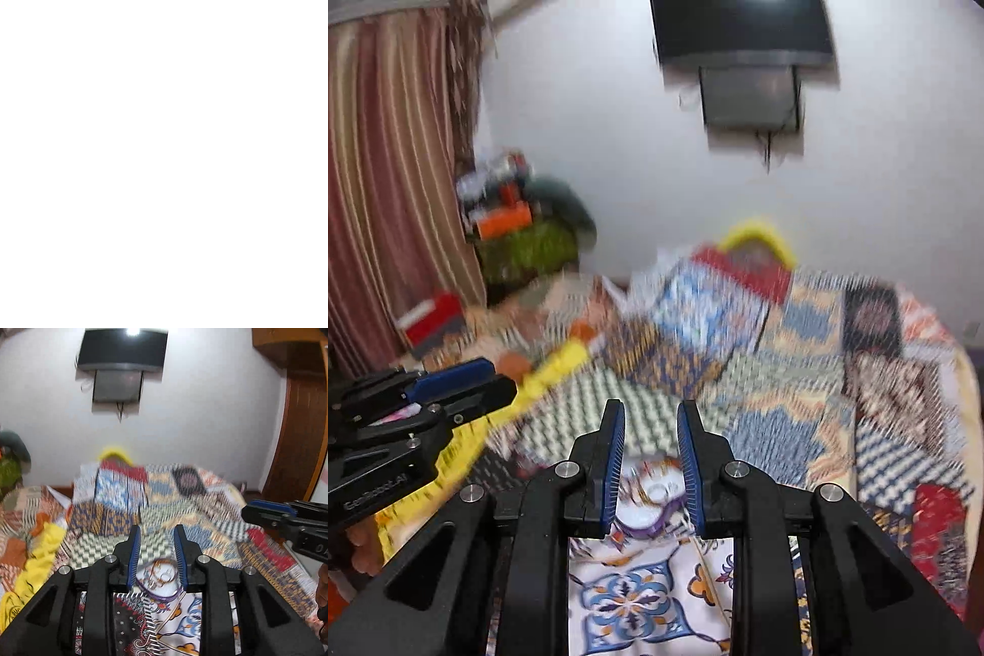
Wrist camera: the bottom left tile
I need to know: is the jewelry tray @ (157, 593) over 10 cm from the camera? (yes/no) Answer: yes
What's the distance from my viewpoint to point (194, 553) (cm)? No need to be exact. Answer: Approximately 9 cm.
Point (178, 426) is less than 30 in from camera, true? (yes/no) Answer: no
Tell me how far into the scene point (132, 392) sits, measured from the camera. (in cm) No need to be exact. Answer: 105 cm, roughly.
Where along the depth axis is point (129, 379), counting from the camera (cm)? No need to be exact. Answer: About 98 cm.
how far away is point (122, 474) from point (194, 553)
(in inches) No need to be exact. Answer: About 25 in apart.
